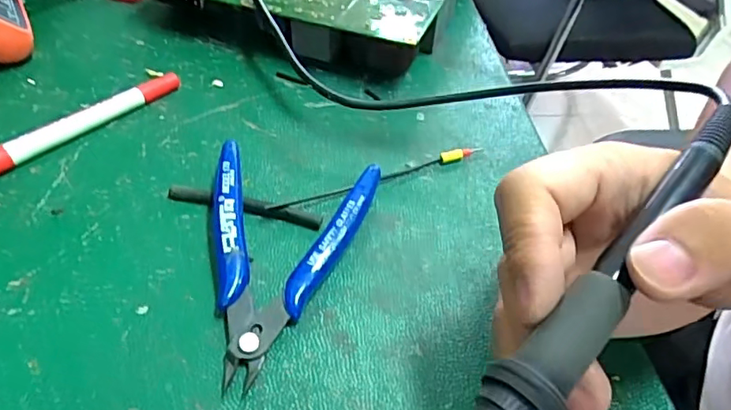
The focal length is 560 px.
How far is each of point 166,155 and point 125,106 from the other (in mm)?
47

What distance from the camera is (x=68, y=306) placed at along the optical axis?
8.81 inches

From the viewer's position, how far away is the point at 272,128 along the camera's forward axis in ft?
1.033

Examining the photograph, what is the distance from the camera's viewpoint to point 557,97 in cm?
169.1

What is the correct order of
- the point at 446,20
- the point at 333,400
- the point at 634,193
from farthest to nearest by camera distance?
1. the point at 446,20
2. the point at 333,400
3. the point at 634,193

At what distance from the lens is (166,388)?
0.662 feet

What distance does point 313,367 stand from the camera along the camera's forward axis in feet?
0.697

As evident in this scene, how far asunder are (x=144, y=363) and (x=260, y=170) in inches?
4.53

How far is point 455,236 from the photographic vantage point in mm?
266

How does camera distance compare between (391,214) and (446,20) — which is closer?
(391,214)

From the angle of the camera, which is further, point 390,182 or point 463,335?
point 390,182

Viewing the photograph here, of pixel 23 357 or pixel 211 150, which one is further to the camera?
pixel 211 150

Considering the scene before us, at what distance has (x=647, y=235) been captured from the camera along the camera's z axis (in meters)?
0.158

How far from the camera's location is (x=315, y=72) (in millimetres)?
360

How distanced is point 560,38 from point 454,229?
0.973 m

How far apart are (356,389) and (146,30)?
0.946 feet

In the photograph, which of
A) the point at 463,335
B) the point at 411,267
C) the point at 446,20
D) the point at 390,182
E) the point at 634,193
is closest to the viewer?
the point at 634,193

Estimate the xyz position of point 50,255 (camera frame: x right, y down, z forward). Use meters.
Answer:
(-0.135, 0.022, 0.239)

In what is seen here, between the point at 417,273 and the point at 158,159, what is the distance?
0.482ft

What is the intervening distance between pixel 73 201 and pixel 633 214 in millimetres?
239

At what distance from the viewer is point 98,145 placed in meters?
0.293

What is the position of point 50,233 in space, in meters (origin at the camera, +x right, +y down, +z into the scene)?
(-0.140, 0.013, 0.248)

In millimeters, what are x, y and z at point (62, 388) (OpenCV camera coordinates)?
(-108, 66, 200)
